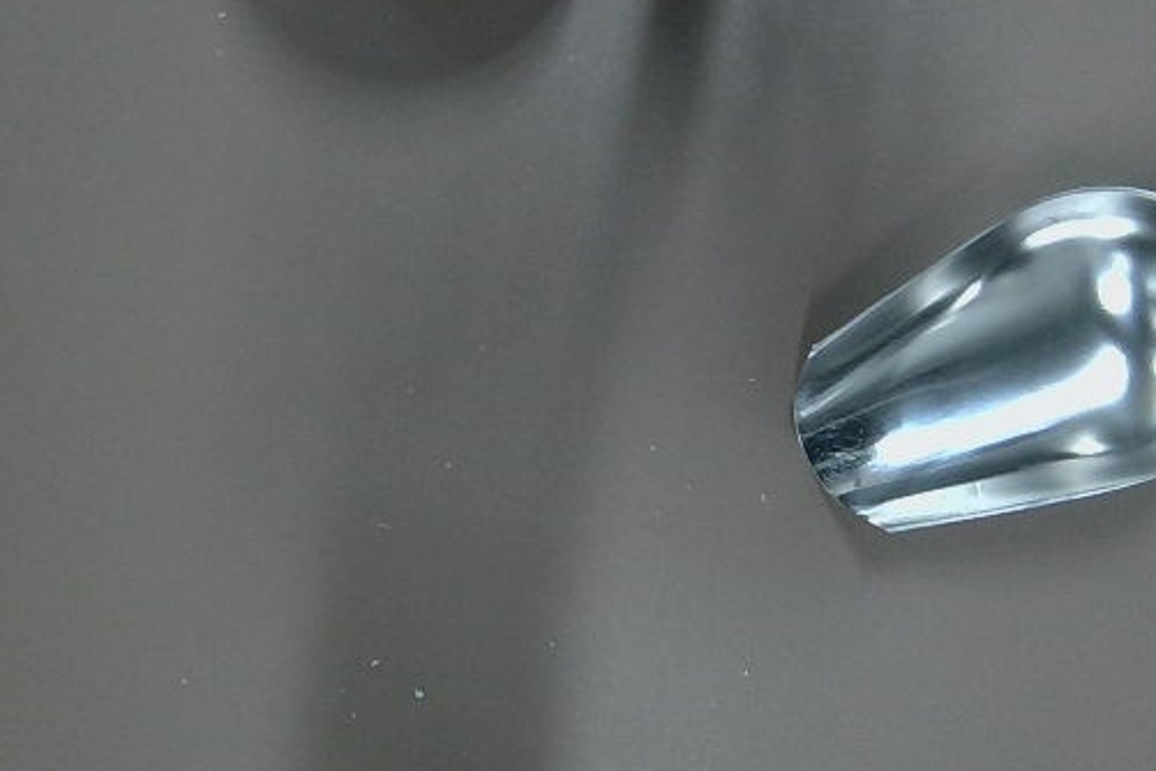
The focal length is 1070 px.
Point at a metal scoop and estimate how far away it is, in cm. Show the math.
Location: (1071, 356)
Edge pixels: (1047, 200), (1113, 488)
Apparent span = √((1113 - 1047)² + (488 - 200)²) = 295 px
Physical span ≈ 9.6 cm
Distance from the camera = focal length · physical span / apparent span = 1070 · 9.6 / 295 = 34.8 cm
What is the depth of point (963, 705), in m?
0.378
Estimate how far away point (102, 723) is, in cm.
38.8
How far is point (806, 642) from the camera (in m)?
0.380
